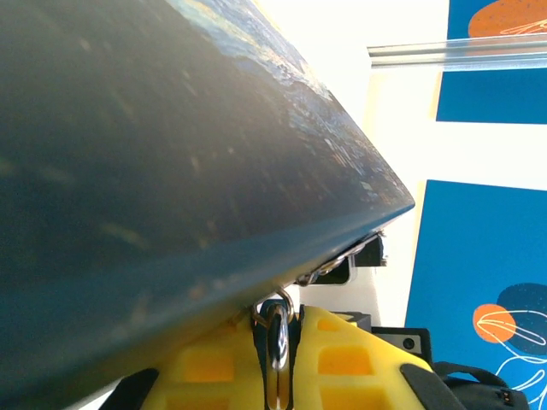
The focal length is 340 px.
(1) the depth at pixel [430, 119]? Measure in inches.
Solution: About 25.1 in.
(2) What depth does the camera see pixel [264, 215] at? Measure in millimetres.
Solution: The camera is 63 mm from pixel [264, 215].
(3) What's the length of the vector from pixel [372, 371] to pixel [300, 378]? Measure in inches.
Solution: approx 0.6 in
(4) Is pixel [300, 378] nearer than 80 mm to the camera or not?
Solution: Yes
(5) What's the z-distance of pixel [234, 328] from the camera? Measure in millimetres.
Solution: Pixel [234, 328] sits about 80 mm away.
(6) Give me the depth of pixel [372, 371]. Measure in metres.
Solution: It's roughly 0.063 m from the lens.
